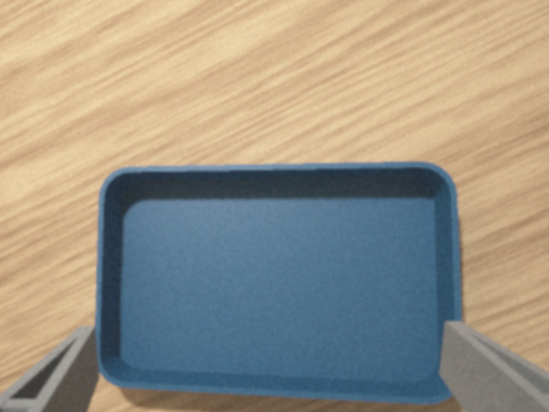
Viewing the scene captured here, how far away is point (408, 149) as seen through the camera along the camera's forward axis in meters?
0.33

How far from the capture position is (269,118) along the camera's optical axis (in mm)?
333

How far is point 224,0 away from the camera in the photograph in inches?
13.45

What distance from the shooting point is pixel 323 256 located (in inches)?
12.64

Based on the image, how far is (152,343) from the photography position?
1.044 ft

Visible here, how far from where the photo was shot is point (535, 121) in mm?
329

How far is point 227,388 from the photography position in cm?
28.4

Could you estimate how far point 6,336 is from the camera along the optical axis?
0.32 meters

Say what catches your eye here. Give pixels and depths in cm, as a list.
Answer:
- tray [279, 279]: 32.0 cm

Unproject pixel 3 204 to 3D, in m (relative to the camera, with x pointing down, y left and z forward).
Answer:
(-0.001, 0.200, 0.332)

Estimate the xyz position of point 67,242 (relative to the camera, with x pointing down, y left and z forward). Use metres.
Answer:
(0.026, 0.149, 0.328)
